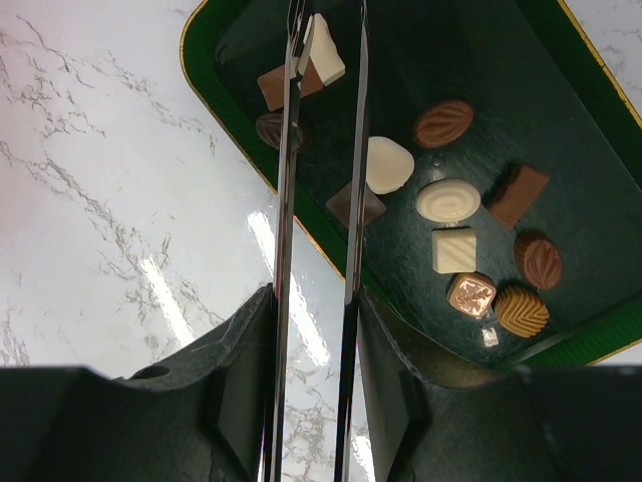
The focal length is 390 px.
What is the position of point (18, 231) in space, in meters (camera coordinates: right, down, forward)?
(-0.250, -0.009, 0.323)

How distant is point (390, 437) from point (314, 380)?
0.238 metres

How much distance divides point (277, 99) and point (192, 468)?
0.211 meters

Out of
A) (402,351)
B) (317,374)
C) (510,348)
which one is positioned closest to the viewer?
(402,351)

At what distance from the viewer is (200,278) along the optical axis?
0.302 meters

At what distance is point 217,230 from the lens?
11.35 inches

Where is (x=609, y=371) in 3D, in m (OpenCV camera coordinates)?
(0.026, 0.011, 0.034)

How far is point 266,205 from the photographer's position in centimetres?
27.6

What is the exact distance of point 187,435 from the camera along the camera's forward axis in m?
0.055

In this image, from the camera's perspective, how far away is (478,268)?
0.257 metres

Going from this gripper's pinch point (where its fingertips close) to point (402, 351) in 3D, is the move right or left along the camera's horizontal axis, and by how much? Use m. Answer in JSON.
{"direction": "right", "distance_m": 0.020}

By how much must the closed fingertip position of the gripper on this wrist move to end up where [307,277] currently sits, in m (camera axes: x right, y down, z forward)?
(-0.007, 0.005, 0.136)

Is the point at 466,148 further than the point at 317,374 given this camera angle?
No

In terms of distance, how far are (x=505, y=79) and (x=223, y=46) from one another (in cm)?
17.4

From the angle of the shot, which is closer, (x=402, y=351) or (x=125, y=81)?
(x=402, y=351)

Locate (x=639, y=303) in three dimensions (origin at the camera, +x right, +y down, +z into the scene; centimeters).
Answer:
(19.9, 3.8, 24.0)

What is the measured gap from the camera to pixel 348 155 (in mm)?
252

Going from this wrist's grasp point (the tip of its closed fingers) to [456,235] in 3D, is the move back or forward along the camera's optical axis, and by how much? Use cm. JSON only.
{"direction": "forward", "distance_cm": 9.1}

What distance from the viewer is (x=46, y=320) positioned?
1.125 ft

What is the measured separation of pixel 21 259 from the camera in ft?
1.082

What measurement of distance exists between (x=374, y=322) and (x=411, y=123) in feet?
0.556

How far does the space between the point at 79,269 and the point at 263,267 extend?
0.525 feet

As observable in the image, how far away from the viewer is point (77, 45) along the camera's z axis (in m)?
0.270

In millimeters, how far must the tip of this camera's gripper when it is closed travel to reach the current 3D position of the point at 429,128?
132

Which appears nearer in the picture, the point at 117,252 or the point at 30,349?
the point at 117,252

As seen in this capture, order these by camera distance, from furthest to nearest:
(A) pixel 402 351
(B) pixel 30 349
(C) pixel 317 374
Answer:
(B) pixel 30 349 → (C) pixel 317 374 → (A) pixel 402 351

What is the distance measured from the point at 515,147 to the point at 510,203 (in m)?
0.037
